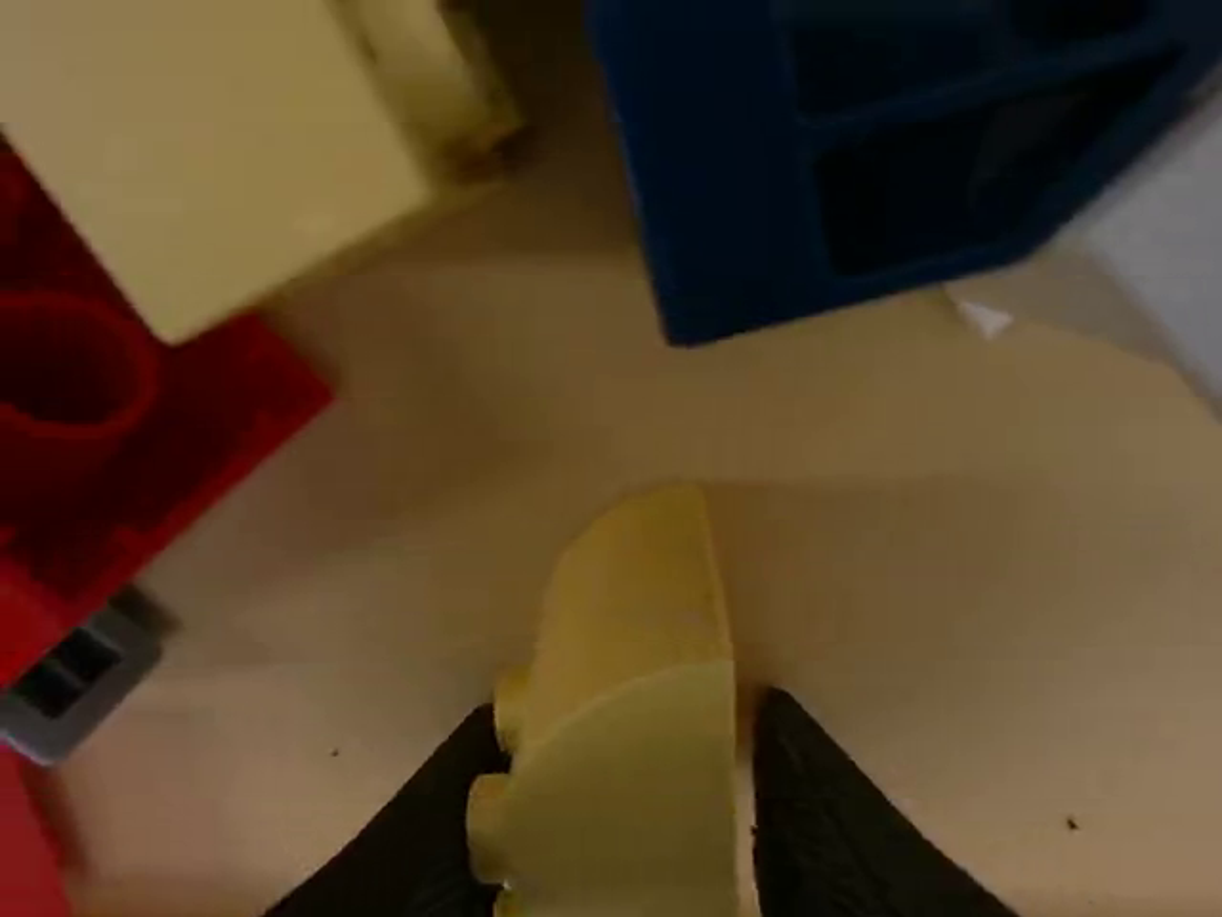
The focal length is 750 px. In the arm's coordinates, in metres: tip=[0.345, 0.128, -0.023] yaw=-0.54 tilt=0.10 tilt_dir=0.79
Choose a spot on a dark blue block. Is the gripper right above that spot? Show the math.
Dark blue block: at (736, 191)
Where the gripper would land: (631, 736)
Offset right in the picture ≈ 0.004 m
Offset up in the picture ≈ 0.064 m
Picture right, in the arm's axes = (cos(yaw), sin(yaw)) = (cos(-0.54), sin(-0.54)) = (0.858, -0.514)
Picture up, in the arm's axes = (-sin(yaw), cos(yaw)) = (0.514, 0.858)
Move = offset right * picture right + offset up * picture up = 0.004 * (0.858, -0.514) + 0.064 * (0.514, 0.858) = (0.036, 0.053) m
Target = tip + move = (0.345, 0.128) + (0.036, 0.053) = (0.381, 0.181) m
Distance to move = sqrt(0.036^2 + 0.053^2) = 0.064 m
Lined up (within 0.02 m)? 0.064 >= 0.02, so no
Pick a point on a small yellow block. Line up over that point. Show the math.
Small yellow block: at (631, 784)
Where the gripper would land: (631, 736)
Offset right in the picture ≈ -0.001 m
Offset up in the picture ≈ 0.017 m (measured in the arm's xy plane; from this camera angle, the point appears below the landing spot)
Picture right, in the arm's axes = (cos(yaw), sin(yaw)) = (cos(-0.54), sin(-0.54)) = (0.858, -0.514)
Picture up, in the arm's axes = (-sin(yaw), cos(yaw)) = (0.514, 0.858)
Move = offset right * picture right + offset up * picture up = -0.001 * (0.858, -0.514) + 0.017 * (0.514, 0.858) = (0.008, 0.015) m
Target = tip + move = (0.345, 0.128) + (0.008, 0.015) = (0.353, 0.143) m
Distance to move = sqrt(0.008^2 + 0.015^2) = 0.017 m
Lined up before moving (within 0.02 m)? 0.017 < 0.02, so yes
